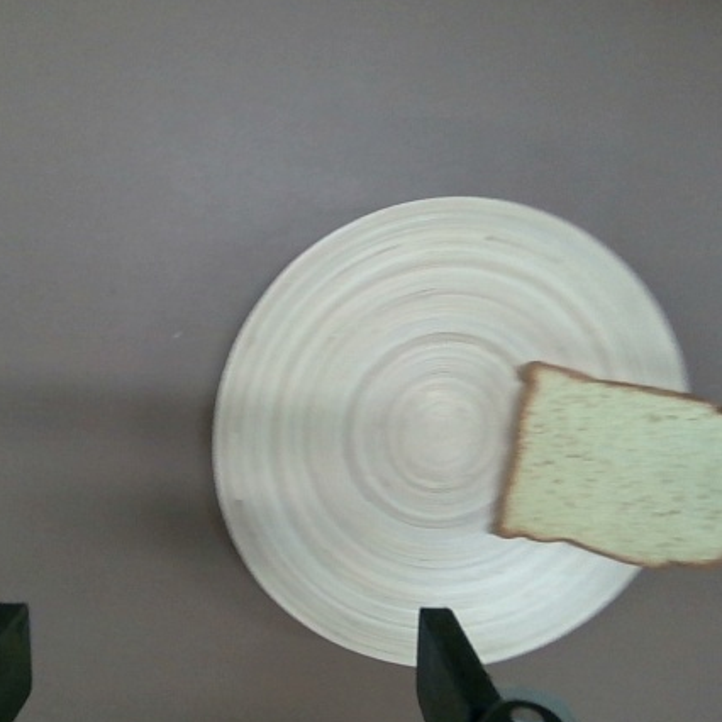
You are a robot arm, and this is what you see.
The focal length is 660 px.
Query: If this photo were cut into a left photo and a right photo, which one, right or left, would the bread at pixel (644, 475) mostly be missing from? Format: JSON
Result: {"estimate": "left"}
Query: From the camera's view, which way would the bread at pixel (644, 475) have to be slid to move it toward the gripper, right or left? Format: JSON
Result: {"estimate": "left"}
